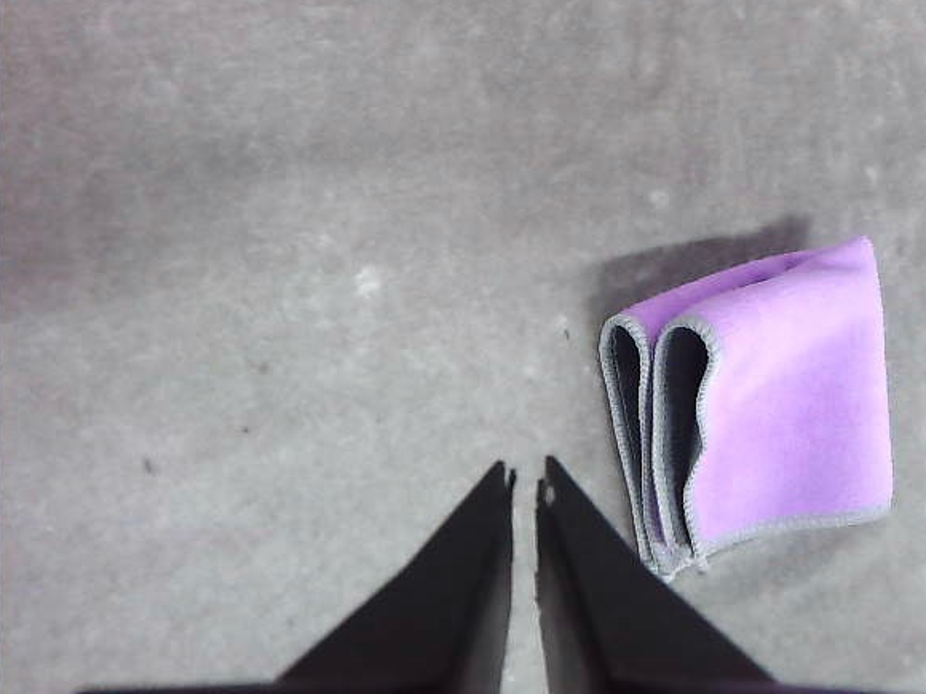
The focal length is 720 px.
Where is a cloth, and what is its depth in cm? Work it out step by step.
Position in the image: (746, 374)
Edge pixels: (728, 270), (783, 529)
Span in the image = √((783 − 728)² + (529 − 270)²) = 265 px
True span ≈ 11.5 cm
Depth = focal length × true span ÷ span in the image = 720 × 11.5 ÷ 265 = 31.2 cm
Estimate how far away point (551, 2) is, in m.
0.278
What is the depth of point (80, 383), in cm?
21.3
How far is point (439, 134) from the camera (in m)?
0.259
